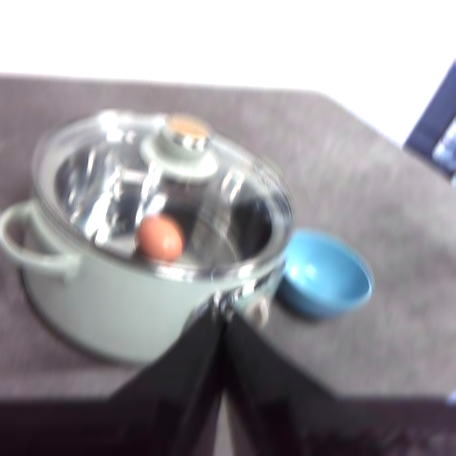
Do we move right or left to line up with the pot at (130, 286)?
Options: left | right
left
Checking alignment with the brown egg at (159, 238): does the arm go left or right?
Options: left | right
left
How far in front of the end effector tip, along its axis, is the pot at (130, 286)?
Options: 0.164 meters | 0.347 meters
0.164 meters
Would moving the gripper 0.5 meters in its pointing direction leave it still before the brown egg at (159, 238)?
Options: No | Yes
No
